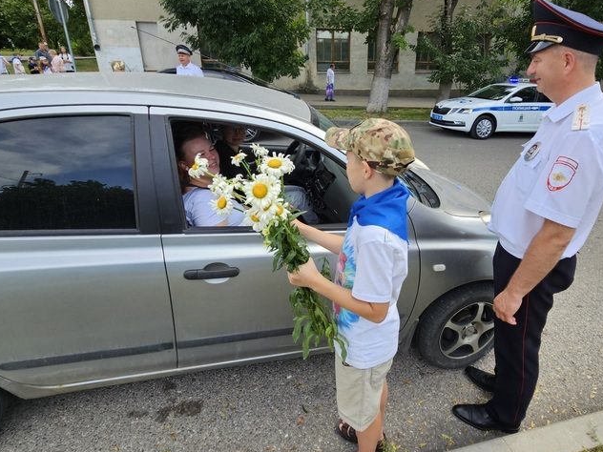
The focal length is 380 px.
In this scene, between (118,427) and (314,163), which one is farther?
(314,163)

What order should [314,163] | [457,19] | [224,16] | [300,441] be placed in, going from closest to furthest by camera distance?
[300,441], [314,163], [224,16], [457,19]

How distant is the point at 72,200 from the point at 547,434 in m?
2.63

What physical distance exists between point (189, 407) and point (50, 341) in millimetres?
908

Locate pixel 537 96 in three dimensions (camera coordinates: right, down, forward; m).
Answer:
(5.99, -3.30, 10.07)

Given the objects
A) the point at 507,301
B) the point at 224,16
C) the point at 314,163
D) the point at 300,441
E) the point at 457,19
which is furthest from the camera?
the point at 457,19

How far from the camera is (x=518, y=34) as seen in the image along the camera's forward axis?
37.9 ft

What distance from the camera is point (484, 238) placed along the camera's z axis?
2221 mm

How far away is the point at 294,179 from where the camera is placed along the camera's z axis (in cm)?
296

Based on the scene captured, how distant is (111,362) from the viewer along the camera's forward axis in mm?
1859

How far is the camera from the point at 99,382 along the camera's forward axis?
1.90 m

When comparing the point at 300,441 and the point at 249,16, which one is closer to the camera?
the point at 300,441

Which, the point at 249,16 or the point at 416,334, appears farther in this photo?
the point at 249,16

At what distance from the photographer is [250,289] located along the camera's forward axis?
6.16ft

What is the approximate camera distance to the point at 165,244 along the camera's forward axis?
5.68 feet

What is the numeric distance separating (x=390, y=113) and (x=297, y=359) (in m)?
11.9

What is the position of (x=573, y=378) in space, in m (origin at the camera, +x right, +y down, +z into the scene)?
(1.78, 1.00, 2.62)

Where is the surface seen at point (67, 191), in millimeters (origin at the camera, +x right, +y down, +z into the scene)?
(-1033, -153, 1637)

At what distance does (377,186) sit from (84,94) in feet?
4.41

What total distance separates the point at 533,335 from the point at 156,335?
1.81m

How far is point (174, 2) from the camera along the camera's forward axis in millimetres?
8796

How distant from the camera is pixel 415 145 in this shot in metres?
8.96

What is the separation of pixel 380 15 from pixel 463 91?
5074 millimetres
